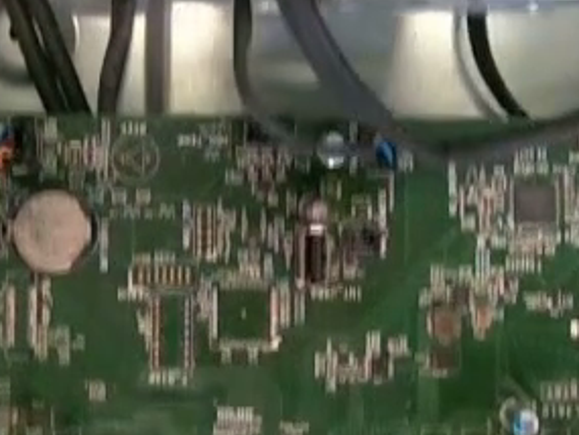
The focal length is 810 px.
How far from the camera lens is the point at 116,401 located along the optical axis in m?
0.204

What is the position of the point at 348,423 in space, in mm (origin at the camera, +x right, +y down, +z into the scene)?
(14, 52, 209)

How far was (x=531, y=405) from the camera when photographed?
21.4cm

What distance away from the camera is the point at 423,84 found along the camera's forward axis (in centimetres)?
22.4

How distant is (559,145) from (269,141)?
7.4 centimetres

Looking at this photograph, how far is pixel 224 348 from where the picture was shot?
20.6 cm

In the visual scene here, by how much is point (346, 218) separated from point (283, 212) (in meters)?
0.016

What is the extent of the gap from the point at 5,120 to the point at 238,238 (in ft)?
0.222

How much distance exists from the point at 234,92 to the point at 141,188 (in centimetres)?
3.8

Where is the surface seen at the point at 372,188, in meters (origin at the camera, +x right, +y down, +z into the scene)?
(0.021, -0.008, 0.210)

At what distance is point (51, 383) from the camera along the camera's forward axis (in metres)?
0.202

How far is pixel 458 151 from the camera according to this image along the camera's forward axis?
0.651ft

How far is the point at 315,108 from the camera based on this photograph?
21.3 centimetres

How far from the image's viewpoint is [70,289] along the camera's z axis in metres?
0.203

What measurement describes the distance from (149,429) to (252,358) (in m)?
0.032

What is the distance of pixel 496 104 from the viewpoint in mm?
226

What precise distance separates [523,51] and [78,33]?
0.122 m

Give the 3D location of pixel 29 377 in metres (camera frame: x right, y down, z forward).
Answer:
(-0.066, 0.041, 0.201)
